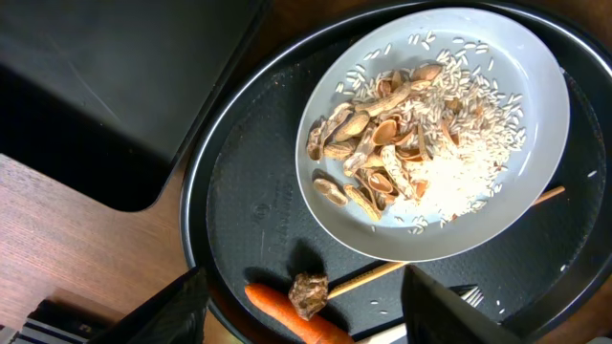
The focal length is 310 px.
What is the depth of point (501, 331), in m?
0.059
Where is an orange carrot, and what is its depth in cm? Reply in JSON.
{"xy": [282, 308], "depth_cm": 27.7}
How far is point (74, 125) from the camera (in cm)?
22.6
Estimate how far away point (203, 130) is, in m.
0.212
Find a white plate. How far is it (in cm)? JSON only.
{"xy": [547, 91], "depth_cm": 20.5}
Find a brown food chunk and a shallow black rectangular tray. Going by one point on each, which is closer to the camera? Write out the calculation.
Brown food chunk: at (308, 293), depth ≈ 27.1 cm
Shallow black rectangular tray: at (115, 86), depth ≈ 21.6 cm
Depths: 21.6 < 27.1
Answer: shallow black rectangular tray
